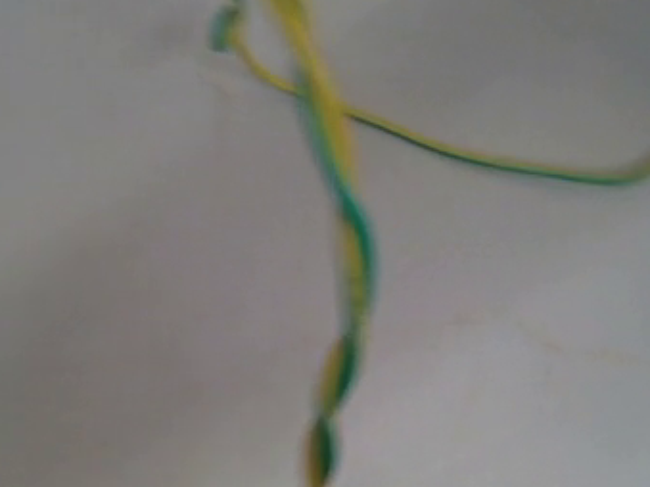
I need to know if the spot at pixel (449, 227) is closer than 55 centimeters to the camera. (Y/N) Y
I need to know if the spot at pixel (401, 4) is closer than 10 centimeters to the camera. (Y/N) N
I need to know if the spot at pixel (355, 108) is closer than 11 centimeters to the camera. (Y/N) N
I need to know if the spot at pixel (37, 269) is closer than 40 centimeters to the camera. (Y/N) Y
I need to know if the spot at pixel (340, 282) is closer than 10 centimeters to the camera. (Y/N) N
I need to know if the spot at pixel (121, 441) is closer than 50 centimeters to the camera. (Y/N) Y
